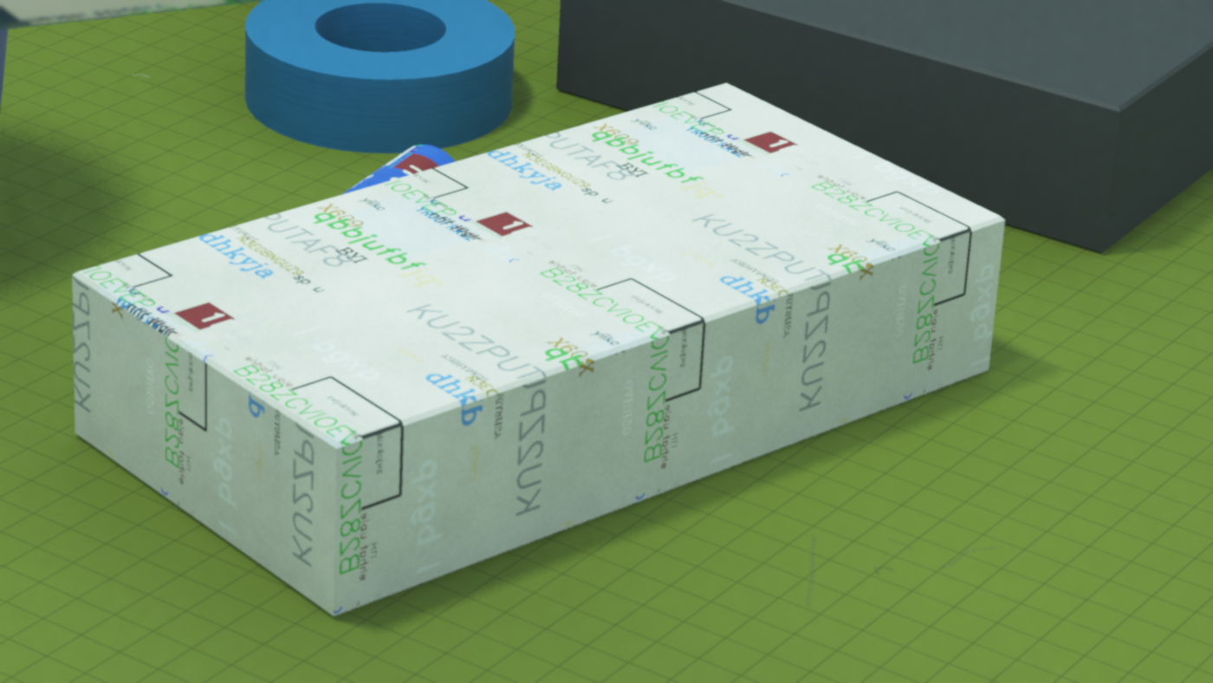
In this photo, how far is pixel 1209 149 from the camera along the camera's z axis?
2.857 feet

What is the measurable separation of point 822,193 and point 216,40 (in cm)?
21.7

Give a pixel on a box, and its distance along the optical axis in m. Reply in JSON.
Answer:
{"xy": [528, 338], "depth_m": 0.697}

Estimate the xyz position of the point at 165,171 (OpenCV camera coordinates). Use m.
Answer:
(-0.103, -0.040, 0.847)

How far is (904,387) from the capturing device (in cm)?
75.8

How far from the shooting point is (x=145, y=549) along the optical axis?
2.268 ft

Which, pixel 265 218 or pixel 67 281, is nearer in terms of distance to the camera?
pixel 265 218

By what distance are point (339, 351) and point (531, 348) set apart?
0.037m

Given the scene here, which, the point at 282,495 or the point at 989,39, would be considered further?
the point at 989,39

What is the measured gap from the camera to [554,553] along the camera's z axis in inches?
27.46

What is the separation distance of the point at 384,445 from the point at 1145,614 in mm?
149

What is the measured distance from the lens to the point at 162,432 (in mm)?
702

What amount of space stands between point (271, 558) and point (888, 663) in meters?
0.118

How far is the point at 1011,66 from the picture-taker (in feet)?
2.735

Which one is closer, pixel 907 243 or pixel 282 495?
pixel 282 495

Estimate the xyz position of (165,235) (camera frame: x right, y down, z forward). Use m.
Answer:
(-0.099, -0.024, 0.816)

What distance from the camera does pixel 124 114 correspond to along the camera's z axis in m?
0.875

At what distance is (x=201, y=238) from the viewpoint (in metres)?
0.729
